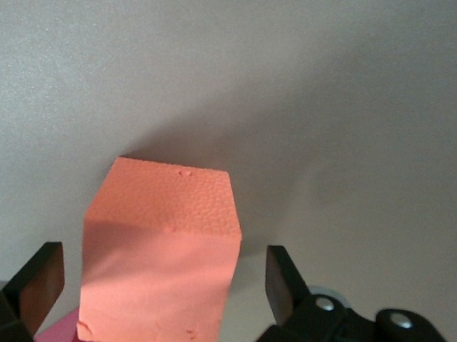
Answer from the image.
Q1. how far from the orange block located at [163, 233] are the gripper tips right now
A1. Looks like 4.6 centimeters.

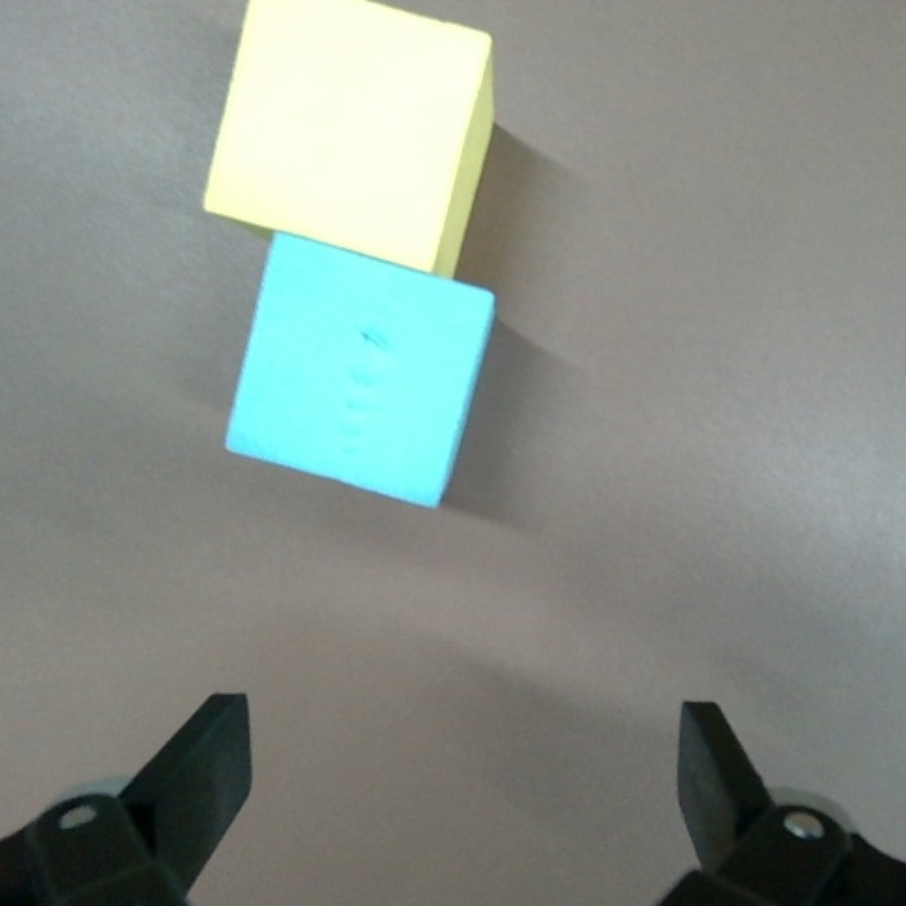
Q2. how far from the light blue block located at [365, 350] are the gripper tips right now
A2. Looks like 10.0 centimeters.

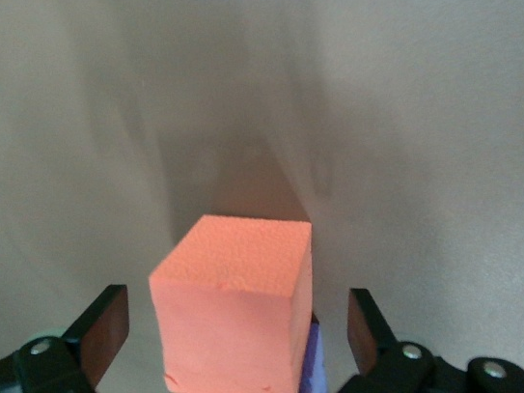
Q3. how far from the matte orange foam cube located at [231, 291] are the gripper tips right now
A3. Looks like 3.4 centimeters.

